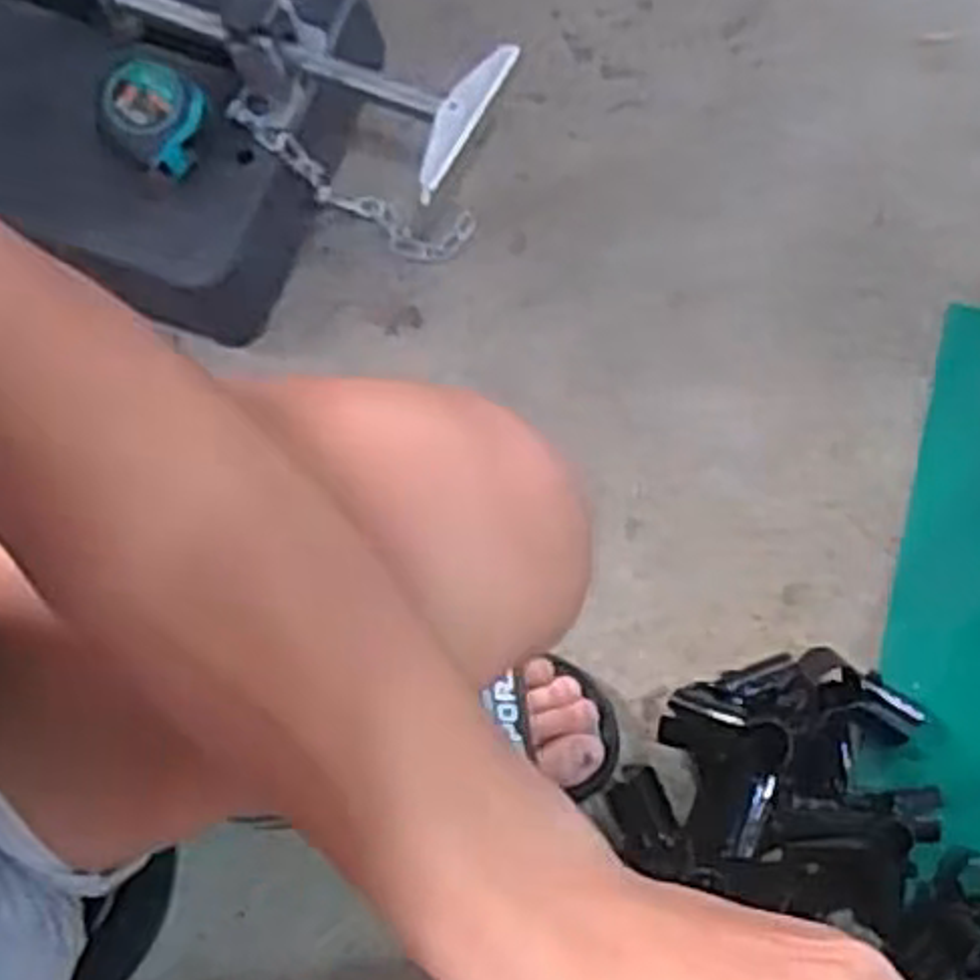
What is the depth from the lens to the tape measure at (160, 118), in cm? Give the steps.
Opposite edges: (153, 56), (153, 175)
Real size across the line of sight ≈ 7.4 cm
Size in pixels = 175 − 56 = 119 px
Focal length ≈ 1300 px
Distance = focal length × real size / size in pixels = 1300 × 7.4 / 119 = 80.8 cm
